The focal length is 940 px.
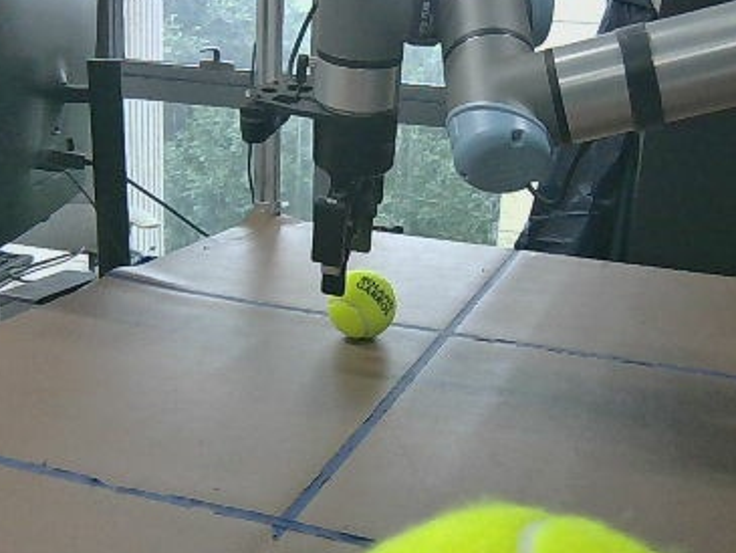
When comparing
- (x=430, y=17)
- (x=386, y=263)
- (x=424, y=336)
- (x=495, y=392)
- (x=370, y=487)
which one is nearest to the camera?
(x=370, y=487)

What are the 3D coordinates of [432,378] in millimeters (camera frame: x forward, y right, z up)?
(839, 58, -91)

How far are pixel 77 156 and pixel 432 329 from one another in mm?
566

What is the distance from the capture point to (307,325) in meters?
0.959

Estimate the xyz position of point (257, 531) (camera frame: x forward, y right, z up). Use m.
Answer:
(0.579, -0.067, -0.156)

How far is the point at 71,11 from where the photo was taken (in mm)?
1223

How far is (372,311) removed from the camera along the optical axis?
2.939 feet

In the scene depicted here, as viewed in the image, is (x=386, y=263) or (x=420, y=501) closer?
(x=420, y=501)

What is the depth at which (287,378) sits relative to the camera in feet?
2.705

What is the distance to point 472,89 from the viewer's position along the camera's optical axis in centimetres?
67.8

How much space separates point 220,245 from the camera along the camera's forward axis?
4.156 feet

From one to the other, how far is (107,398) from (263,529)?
240mm

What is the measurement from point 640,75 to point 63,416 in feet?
1.623

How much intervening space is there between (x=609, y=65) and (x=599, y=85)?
0.016m

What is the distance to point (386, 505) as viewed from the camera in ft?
2.023

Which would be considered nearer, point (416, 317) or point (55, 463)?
point (55, 463)

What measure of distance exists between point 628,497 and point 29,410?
453mm

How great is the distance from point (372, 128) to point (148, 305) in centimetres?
36.2

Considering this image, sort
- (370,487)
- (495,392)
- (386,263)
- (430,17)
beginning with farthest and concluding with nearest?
(386,263)
(495,392)
(430,17)
(370,487)

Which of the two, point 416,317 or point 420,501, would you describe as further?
point 416,317

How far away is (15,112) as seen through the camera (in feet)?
3.503

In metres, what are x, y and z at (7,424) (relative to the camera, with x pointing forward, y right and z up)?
(0.713, -0.267, -0.110)

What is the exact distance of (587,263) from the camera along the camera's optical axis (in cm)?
126.8
